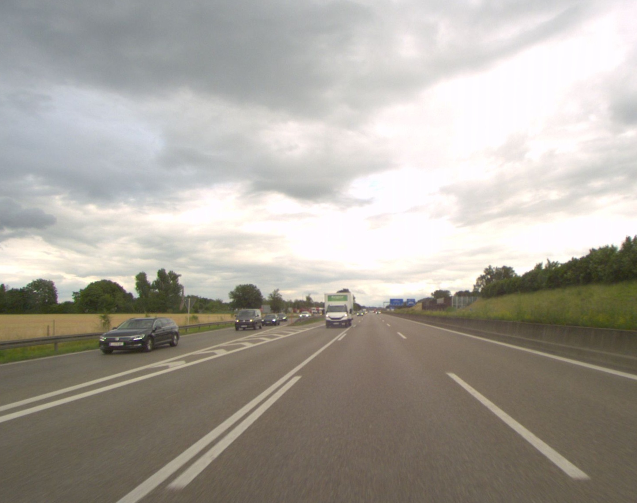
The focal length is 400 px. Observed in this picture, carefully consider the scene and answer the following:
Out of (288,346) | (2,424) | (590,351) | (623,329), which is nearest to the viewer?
(2,424)

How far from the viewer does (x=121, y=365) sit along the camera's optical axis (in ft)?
45.8

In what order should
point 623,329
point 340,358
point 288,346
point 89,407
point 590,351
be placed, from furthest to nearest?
point 288,346, point 340,358, point 590,351, point 623,329, point 89,407

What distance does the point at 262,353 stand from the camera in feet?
53.1

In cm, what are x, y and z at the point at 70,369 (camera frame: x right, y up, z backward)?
(-774, -384, -1348)

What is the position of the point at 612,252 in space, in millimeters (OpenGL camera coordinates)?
(51662, 103, -65182)

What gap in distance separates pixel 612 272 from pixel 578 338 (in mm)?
65993

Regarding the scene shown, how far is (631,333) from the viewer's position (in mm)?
8898

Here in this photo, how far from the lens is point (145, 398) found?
8298 mm

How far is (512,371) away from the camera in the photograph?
9504 mm

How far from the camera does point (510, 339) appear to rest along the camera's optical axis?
16280 millimetres

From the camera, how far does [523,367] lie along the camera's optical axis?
1011 cm

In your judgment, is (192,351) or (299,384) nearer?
(299,384)

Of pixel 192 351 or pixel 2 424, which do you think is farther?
pixel 192 351

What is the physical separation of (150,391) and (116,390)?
887 mm

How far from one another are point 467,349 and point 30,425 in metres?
13.5

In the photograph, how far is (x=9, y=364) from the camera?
49.5 feet

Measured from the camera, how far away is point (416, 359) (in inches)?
489

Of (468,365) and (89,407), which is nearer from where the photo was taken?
(89,407)

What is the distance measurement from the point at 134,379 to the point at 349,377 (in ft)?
18.6

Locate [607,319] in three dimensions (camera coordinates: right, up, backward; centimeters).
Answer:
(861, -197, -1075)

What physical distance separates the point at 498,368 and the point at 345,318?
2645 cm

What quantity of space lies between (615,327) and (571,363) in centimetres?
150
